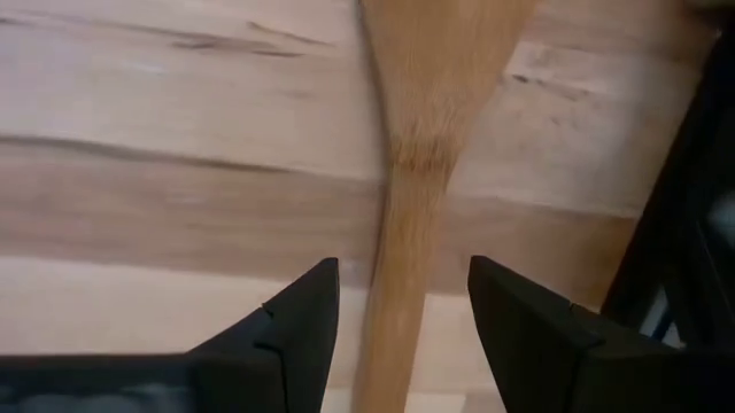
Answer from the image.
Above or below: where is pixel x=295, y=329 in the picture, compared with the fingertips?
below

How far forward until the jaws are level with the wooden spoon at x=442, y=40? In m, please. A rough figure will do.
about 0.03 m

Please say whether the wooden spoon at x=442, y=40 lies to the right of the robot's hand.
yep

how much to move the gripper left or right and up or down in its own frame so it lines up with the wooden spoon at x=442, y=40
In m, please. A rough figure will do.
0.01 m to the right / 0.06 m up

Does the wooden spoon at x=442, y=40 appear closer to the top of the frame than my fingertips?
yep

